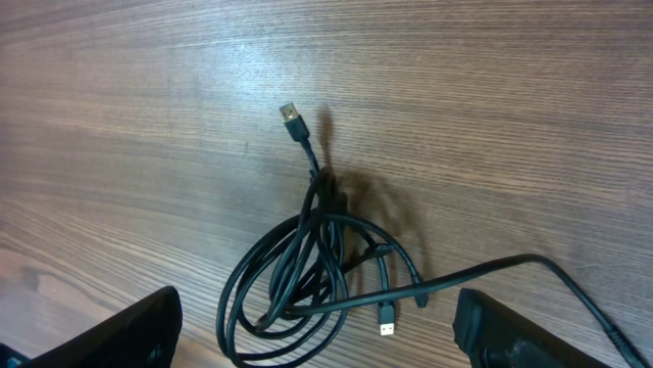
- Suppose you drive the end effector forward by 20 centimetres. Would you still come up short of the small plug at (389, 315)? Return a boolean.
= False
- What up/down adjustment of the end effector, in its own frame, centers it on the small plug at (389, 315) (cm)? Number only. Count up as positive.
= -15.3
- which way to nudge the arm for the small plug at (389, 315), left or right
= right
